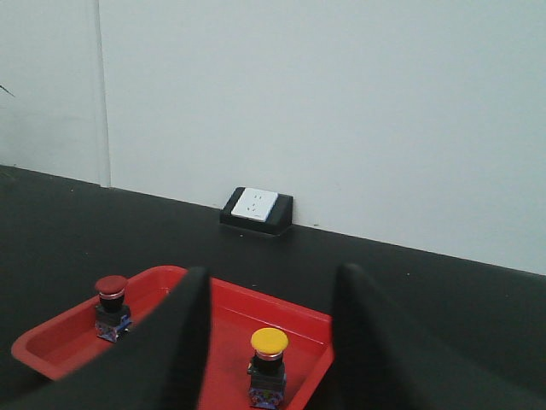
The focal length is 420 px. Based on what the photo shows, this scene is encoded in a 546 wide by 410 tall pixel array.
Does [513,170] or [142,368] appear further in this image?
[513,170]

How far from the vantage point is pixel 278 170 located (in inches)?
38.27

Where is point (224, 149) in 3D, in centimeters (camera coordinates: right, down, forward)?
(-11.5, -10.2, 102.2)

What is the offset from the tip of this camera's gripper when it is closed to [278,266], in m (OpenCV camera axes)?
(0.011, 0.108, 0.652)

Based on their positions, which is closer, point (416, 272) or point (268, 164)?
point (416, 272)

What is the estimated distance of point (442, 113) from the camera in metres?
0.794

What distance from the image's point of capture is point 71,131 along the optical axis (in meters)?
1.231

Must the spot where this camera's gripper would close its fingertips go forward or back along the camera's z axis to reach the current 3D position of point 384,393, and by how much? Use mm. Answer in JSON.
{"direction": "back", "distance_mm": 42}

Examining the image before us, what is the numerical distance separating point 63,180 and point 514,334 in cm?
118.0

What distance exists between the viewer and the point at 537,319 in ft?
2.091

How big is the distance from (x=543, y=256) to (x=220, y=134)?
71.2cm

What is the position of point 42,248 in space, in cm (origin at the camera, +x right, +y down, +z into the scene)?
(-43.5, 10.8, 80.5)

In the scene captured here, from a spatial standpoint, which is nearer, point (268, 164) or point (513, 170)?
point (513, 170)

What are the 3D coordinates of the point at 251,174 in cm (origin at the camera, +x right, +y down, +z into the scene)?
(-5.0, -3.9, 100.7)

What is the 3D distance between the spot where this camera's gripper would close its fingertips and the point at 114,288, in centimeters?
45.5

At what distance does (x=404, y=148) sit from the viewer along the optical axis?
2.749ft

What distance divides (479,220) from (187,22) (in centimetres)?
76.1

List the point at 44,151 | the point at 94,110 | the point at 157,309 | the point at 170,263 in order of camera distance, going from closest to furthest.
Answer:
the point at 157,309 < the point at 170,263 < the point at 94,110 < the point at 44,151

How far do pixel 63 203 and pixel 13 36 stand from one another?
1.840ft

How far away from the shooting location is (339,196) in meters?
0.922

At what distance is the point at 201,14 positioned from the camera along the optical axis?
37.82 inches

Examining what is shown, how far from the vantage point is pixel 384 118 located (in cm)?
84.1

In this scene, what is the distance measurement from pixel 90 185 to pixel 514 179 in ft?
3.470

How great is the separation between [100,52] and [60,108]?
0.761 feet

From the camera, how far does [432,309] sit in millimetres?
652

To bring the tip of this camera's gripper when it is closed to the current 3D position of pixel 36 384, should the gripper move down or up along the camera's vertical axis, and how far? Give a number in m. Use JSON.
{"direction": "down", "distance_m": 0.182}

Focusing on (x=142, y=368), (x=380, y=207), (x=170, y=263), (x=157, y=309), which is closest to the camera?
(x=142, y=368)
